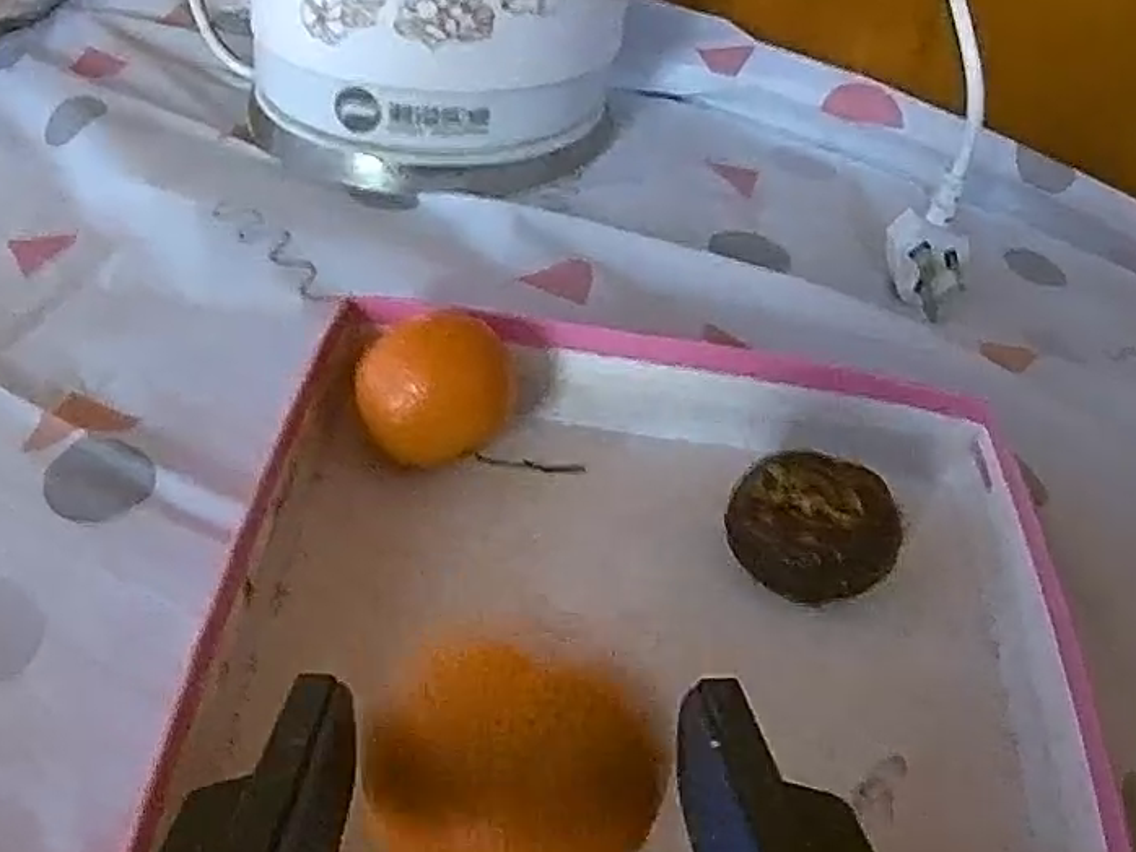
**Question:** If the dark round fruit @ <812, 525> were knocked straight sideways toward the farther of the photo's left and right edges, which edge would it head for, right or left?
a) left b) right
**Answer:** a

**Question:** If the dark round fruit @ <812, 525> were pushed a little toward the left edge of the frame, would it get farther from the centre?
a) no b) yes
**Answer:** a

